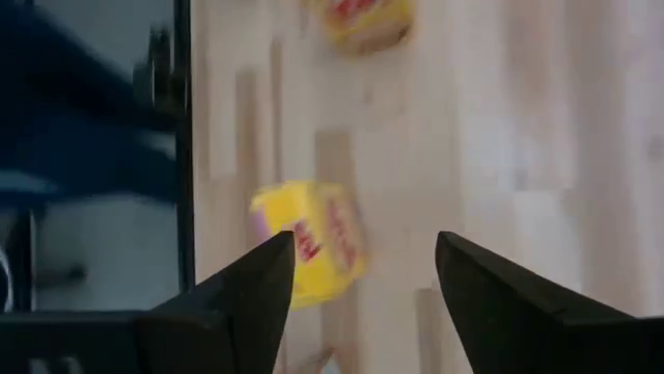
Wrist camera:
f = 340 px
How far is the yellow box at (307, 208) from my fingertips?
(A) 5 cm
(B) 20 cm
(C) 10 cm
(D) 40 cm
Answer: (C) 10 cm
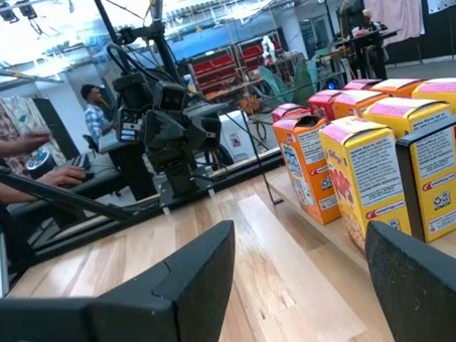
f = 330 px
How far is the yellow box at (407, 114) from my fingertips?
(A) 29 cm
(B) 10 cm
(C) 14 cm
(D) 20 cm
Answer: (D) 20 cm
